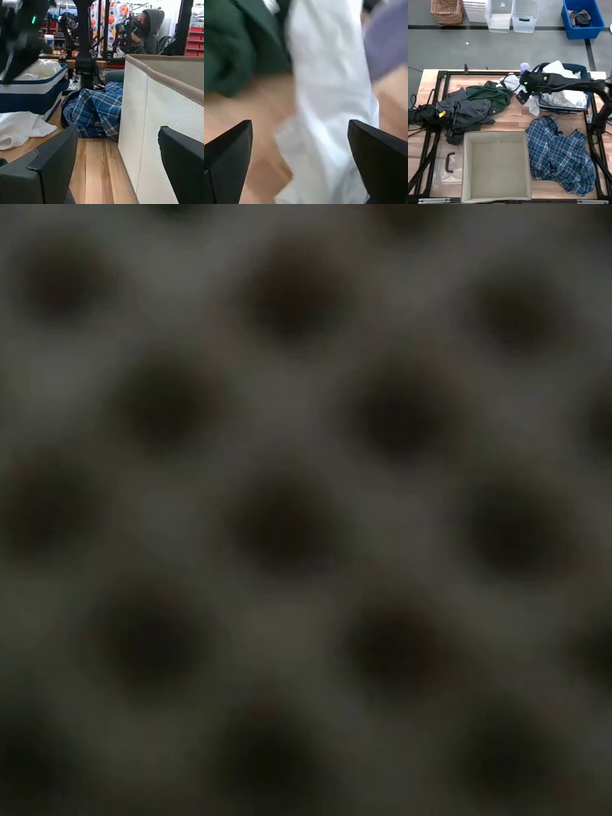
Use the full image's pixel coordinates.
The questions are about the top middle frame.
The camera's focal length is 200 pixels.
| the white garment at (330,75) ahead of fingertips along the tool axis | 4.2 inches |
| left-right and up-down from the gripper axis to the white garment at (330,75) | 1.5 inches right, 0.0 inches up |
